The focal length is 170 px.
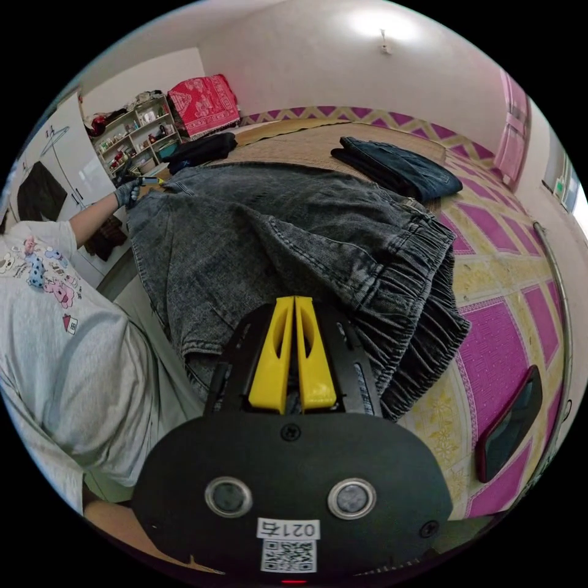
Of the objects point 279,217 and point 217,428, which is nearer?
point 217,428

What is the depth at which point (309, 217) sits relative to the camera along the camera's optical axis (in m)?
0.219

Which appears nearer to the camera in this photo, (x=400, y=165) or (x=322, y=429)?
(x=322, y=429)

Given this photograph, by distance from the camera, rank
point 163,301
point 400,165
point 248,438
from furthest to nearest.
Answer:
point 400,165 → point 163,301 → point 248,438

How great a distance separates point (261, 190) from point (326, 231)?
0.203 m

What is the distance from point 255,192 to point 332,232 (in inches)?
8.28

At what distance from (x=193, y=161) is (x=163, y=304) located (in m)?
0.779

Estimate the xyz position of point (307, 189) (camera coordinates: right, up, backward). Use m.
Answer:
(0.020, 0.183, -0.259)

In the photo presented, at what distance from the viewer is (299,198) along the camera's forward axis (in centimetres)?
24.2

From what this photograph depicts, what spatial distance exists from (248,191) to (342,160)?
0.284 meters

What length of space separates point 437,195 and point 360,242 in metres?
0.264

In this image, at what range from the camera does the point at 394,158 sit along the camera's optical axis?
280 millimetres

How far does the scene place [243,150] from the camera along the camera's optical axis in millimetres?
594

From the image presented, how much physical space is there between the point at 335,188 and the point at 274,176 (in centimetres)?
17.4

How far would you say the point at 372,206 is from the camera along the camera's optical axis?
0.641 ft

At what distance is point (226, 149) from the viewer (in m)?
0.545

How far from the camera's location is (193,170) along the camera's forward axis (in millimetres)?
528

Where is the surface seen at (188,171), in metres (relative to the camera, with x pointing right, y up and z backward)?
(-0.452, 0.534, -0.529)

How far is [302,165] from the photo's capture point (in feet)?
1.129

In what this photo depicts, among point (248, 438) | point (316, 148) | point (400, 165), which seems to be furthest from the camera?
point (316, 148)

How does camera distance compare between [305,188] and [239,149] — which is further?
[239,149]

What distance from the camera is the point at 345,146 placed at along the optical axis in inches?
14.25

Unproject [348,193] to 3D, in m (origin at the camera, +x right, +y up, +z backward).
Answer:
(0.080, 0.159, -0.227)
